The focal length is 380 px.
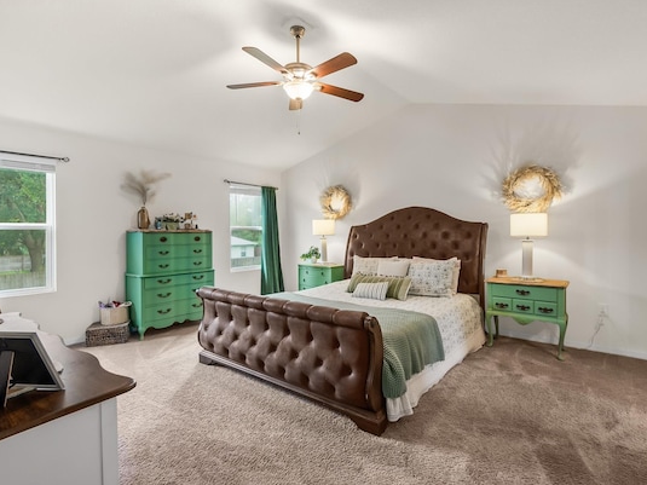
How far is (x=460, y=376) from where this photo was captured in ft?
10.3

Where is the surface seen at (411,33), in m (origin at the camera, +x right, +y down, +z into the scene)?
(0.66, -1.56, 2.76)

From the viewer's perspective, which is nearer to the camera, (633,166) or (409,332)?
(409,332)

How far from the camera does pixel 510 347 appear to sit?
3830mm

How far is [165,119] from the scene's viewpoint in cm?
424

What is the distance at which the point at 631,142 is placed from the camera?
3418 mm

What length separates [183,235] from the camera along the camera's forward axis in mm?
4816

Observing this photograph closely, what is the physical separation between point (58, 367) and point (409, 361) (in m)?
1.93

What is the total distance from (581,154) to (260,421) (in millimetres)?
3870

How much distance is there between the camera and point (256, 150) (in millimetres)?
5449

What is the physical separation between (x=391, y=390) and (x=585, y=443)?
1.16 meters

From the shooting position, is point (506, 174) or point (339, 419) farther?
point (506, 174)

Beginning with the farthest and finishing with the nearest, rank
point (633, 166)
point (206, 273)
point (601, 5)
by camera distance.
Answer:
point (206, 273) > point (633, 166) > point (601, 5)

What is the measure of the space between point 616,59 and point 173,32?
130 inches

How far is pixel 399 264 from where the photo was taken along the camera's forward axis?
4.10 metres

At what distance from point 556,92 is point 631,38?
3.80ft

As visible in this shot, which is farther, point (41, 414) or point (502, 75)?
point (502, 75)

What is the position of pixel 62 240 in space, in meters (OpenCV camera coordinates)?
(-2.78, -0.03, 4.23)

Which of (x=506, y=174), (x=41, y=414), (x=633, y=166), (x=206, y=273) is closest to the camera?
(x=41, y=414)

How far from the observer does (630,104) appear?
11.1 feet

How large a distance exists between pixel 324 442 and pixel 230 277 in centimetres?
386

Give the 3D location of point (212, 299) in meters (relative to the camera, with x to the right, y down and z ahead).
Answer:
(-0.97, 0.50, 3.41)

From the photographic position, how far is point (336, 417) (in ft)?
8.29
